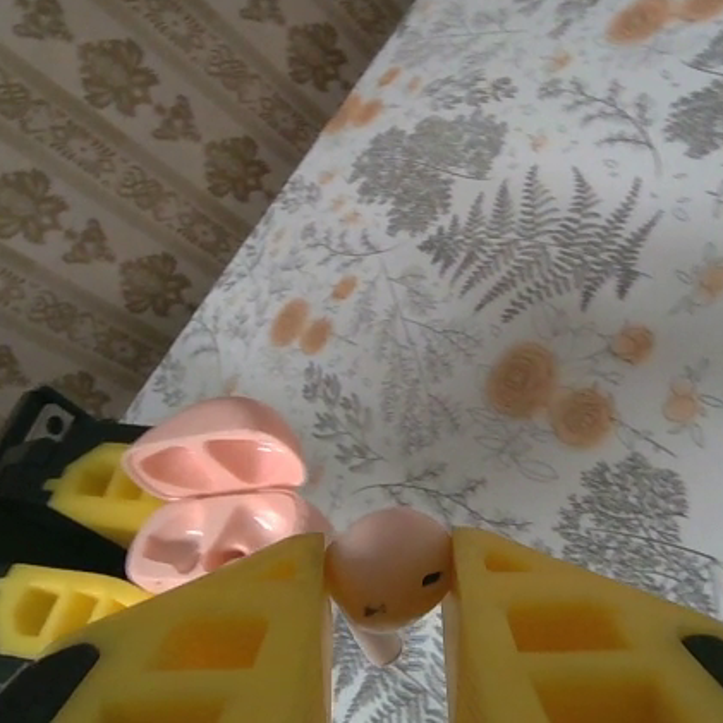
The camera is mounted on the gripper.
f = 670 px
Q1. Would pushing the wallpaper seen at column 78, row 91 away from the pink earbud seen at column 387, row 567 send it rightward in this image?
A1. No

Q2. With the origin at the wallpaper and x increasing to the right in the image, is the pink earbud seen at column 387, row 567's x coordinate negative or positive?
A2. Positive

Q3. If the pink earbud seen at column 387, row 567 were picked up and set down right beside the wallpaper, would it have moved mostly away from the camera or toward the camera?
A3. Away from the camera

